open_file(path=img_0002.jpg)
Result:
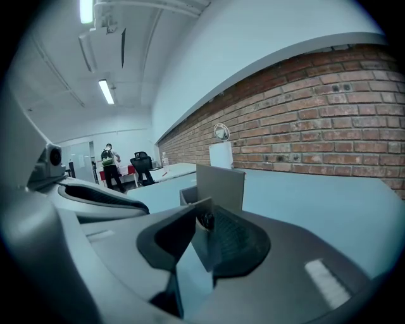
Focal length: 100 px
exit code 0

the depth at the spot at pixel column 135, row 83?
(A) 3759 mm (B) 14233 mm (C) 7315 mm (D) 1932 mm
D
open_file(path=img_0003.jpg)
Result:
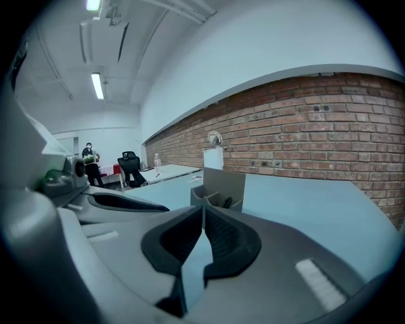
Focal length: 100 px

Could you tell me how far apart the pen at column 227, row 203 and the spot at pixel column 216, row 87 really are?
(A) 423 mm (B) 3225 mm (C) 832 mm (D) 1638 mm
C
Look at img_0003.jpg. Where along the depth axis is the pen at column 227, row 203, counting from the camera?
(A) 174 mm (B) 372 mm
A
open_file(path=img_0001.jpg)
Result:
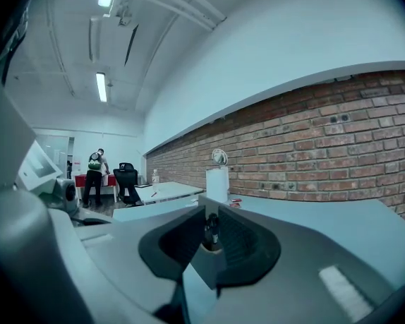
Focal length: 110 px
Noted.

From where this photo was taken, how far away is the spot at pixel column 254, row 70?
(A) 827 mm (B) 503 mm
B
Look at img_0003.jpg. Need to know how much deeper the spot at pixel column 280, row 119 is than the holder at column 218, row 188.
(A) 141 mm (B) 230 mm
B
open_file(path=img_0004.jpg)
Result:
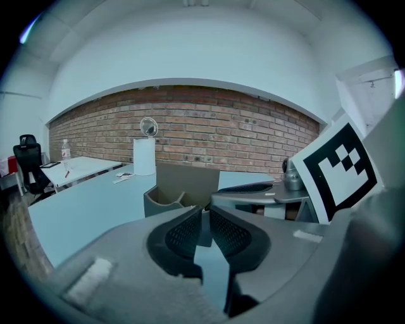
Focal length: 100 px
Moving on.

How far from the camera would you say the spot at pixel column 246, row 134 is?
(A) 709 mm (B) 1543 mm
A
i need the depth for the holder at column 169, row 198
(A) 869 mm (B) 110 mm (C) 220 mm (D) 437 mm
C
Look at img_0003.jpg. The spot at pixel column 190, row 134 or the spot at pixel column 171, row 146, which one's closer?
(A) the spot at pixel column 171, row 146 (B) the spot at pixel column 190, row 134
B
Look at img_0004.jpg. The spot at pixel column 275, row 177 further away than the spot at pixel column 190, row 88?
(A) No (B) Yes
B
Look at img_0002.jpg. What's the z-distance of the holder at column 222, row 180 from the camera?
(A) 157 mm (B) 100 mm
A
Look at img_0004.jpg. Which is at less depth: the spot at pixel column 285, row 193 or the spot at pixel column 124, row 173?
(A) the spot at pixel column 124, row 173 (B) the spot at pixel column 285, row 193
B
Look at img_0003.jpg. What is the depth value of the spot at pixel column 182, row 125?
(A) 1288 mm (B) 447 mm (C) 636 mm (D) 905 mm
A
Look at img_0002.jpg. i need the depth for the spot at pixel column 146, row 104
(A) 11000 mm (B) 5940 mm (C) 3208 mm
C
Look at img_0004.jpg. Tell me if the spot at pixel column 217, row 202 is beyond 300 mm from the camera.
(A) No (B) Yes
A
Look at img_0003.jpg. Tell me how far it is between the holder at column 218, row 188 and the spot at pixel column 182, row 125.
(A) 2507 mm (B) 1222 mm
B
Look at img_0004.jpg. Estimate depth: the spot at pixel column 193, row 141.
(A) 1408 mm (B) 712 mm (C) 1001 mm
B
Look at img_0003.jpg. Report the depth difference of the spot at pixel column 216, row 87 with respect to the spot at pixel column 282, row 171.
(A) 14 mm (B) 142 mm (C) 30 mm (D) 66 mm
B
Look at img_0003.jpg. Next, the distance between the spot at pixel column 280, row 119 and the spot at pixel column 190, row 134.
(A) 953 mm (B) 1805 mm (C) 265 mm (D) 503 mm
A
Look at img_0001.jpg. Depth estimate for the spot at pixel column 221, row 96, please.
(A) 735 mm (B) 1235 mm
A
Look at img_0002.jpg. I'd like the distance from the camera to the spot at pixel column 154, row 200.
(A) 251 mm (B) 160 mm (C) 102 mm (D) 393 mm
D
